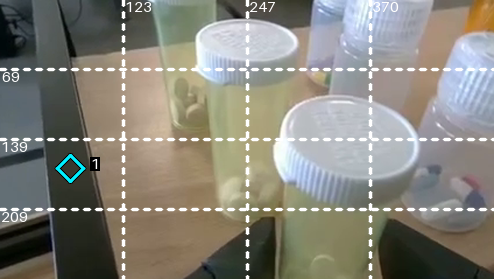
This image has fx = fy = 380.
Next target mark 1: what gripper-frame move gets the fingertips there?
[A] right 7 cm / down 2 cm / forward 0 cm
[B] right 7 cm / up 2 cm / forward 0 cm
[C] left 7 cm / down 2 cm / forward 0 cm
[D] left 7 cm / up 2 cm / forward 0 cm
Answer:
D
